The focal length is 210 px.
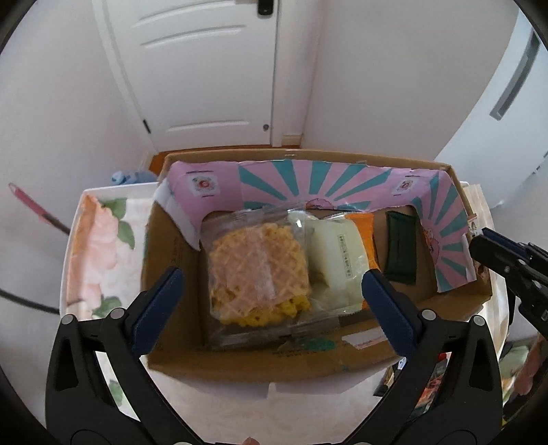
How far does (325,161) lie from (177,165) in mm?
128

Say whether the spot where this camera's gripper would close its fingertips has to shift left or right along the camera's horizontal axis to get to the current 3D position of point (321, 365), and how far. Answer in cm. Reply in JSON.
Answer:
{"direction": "right", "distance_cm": 3.0}

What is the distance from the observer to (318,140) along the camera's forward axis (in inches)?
36.24

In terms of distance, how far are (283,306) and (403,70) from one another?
1.434ft

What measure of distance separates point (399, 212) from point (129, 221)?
364mm

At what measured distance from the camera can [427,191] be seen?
0.720ft

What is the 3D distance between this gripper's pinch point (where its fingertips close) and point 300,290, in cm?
3.8

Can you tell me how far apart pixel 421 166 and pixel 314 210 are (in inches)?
5.33

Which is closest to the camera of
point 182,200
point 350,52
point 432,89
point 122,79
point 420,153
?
point 182,200

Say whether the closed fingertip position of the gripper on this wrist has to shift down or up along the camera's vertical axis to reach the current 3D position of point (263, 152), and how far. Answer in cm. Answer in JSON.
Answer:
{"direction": "up", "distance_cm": 8.1}

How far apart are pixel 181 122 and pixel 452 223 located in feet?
4.071

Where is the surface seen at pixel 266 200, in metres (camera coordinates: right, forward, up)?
(-0.008, 0.220, 0.010)

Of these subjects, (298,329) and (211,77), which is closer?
(298,329)

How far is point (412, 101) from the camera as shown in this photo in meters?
0.281

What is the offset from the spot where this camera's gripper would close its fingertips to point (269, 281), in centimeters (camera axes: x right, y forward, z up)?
(-0.3, 1.8, -1.8)

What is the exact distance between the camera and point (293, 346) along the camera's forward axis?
13.1cm

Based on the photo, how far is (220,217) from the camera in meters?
0.233

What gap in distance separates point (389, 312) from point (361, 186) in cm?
15.5

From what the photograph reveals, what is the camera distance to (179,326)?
0.448ft

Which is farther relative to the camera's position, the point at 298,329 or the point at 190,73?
the point at 190,73

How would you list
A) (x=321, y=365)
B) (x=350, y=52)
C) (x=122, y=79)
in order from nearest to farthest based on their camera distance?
(x=321, y=365)
(x=350, y=52)
(x=122, y=79)

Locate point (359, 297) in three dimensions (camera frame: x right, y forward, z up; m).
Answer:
(0.078, 0.170, -0.081)

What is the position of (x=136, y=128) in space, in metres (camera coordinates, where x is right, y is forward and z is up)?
(-0.801, 0.967, 0.468)

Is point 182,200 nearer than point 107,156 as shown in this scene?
Yes

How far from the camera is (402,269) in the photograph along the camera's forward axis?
0.214 meters

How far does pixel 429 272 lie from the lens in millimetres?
212

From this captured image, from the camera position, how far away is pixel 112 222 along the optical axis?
0.233 m
